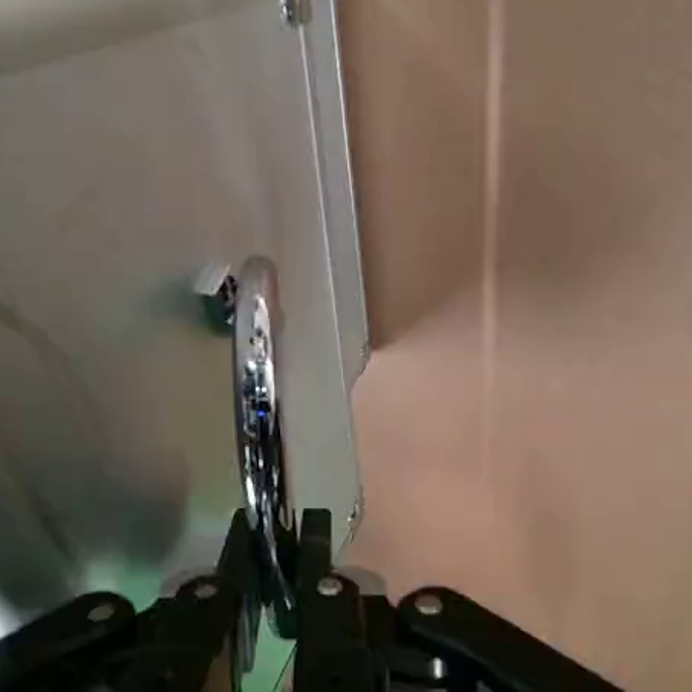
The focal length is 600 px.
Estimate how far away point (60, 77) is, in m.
0.126
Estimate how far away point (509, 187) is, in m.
0.306
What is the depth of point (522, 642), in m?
0.092
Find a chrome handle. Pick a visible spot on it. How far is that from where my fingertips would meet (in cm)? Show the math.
Where the fingertips would meet: pixel (286, 534), depth ≈ 15.6 cm
Chrome handle: pixel (264, 466), depth ≈ 13.2 cm
Forward = object depth - fingertip depth = 13.2 - 15.6 = -2.4 cm
Right of the fingertips ≈ -0.4 cm
Down from the fingertips ≈ -2.4 cm
Total distance = √(forward² + right² + down²) = √((-2.4)² + (-0.4)² + (-2.4)²) = 3.4 cm
